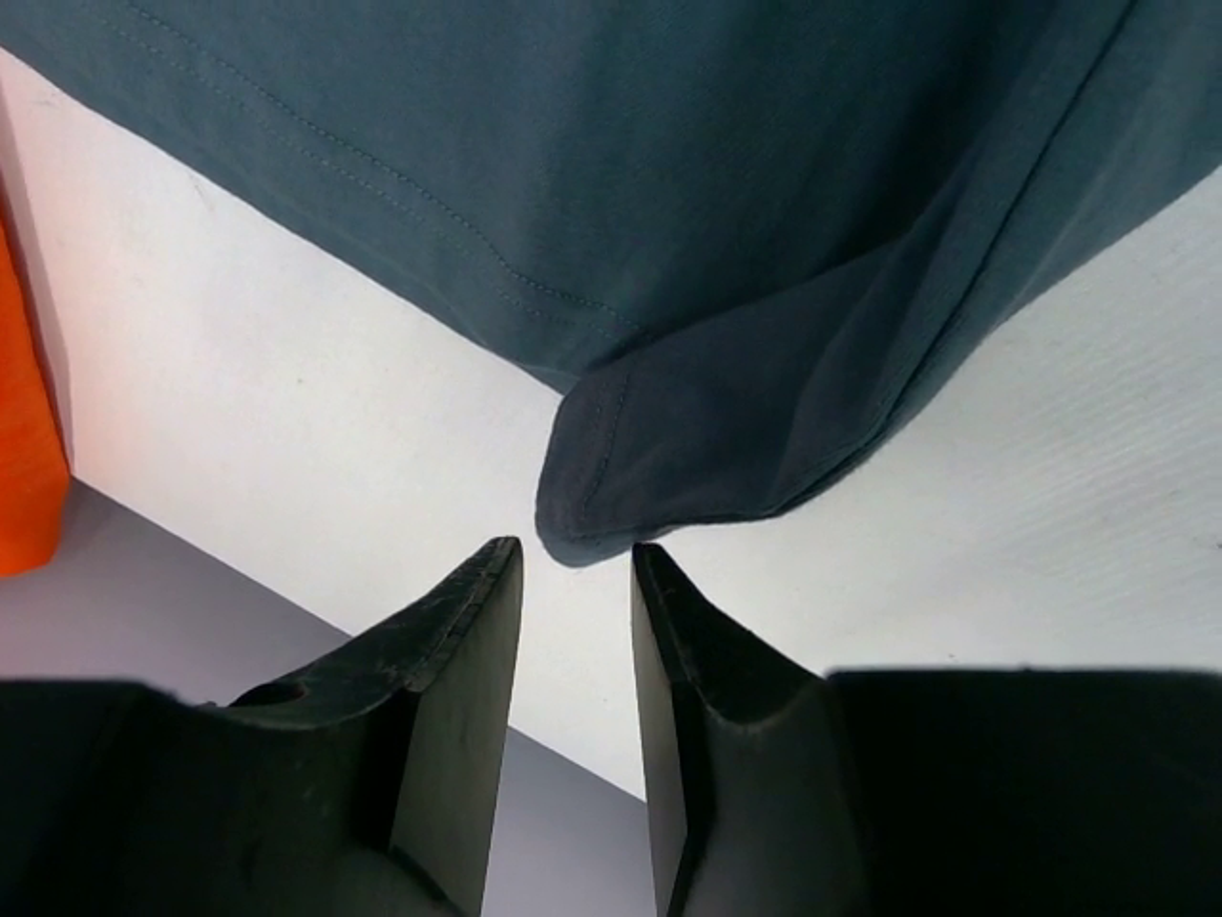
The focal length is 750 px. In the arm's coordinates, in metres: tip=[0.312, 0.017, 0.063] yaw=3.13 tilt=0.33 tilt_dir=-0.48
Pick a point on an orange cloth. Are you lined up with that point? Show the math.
Orange cloth: at (31, 453)
Where the gripper would land: (594, 515)
Gap right in the image ≈ -0.219 m
Gap up in the image ≈ -0.060 m, ignoring height (the point only appears above the landing spot because of the viewpoint)
Image right, in the arm's axes = (cos(yaw), sin(yaw)) = (cos(3.13), sin(3.13)) = (-1.000, 0.012)
Image up, in the arm's axes = (-sin(yaw), cos(yaw)) = (-0.012, -1.000)
Move = gap right · image right + gap up · image up = -0.219 · (-1.000, 0.012) + (-0.060) · (-0.012, -1.000) = (0.220, 0.057) m
New position = tip + move = (0.312, 0.017) + (0.220, 0.057) = (0.532, 0.074) m
Distance to move = √(0.220² + 0.057²) = 0.227 m
Lined up (within 0.02 m)? 0.227 ≥ 0.02, so no
